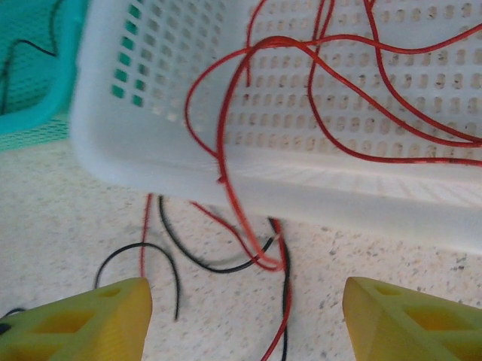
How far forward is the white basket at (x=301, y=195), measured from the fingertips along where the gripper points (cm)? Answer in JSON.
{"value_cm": 3.0}

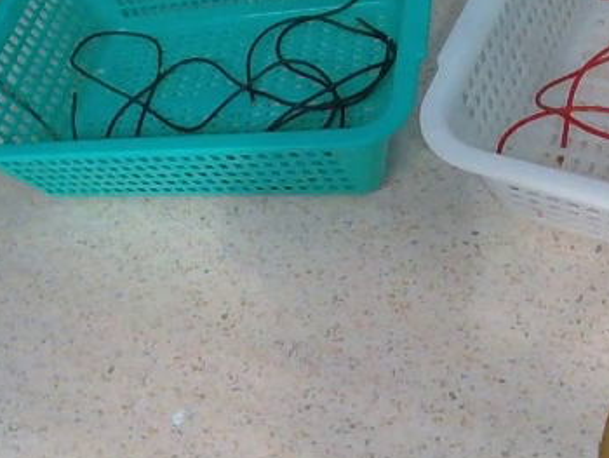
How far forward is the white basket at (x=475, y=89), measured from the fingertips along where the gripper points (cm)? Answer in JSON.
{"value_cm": 30.3}

